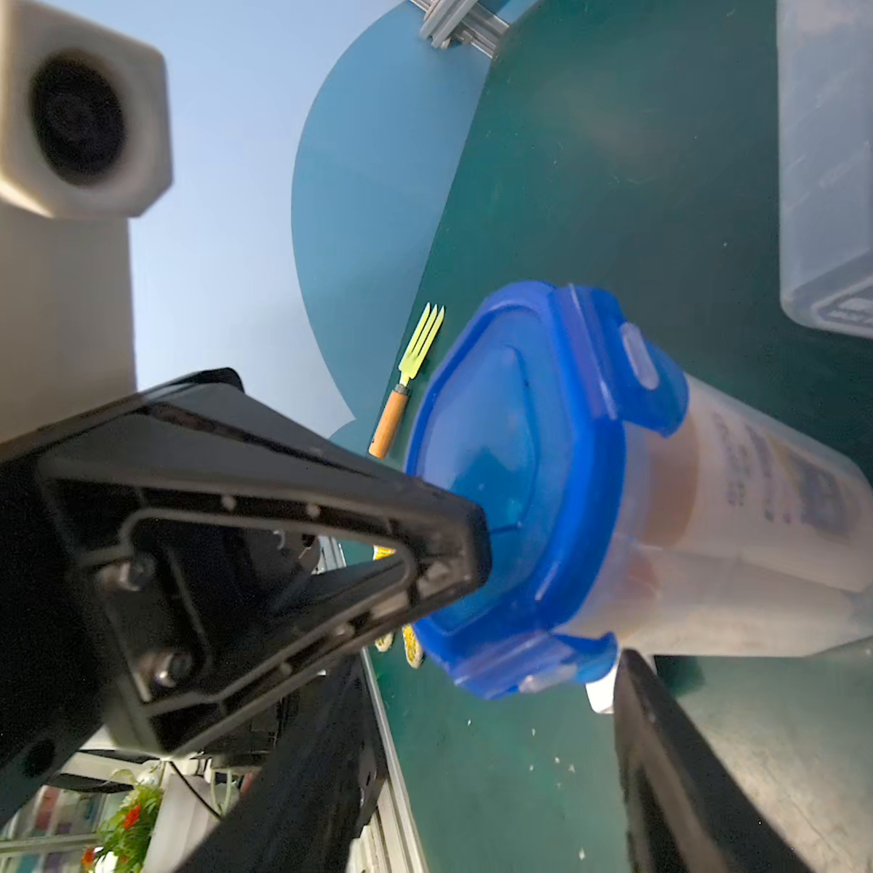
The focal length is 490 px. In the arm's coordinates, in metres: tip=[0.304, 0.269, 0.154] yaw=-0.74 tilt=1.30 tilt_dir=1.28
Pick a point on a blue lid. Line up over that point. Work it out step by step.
Blue lid: pixel (551, 371)
Going straight down, the gripper lands at: (491, 687)
Error right in the picture ~ 0.032 m
Error up in the picture ~ 0.050 m
Picture right, in the arm's axes = (cos(yaw), sin(yaw)) = (cos(-0.74), sin(-0.74)) = (0.738, -0.674)
Picture up, in the arm's axes = (-sin(yaw), cos(yaw)) = (0.674, 0.738)
Move = error right * picture right + error up * picture up = 0.032 * (0.738, -0.674) + 0.050 * (0.674, 0.738) = (0.057, 0.015) m
Target = tip + move = (0.304, 0.269) + (0.057, 0.015) = (0.361, 0.284) m
Length of the move = sqrt(0.057**2 + 0.015**2) = 0.059 m
Lined up already (within 0.02 m)? 0.059 >= 0.02, so no
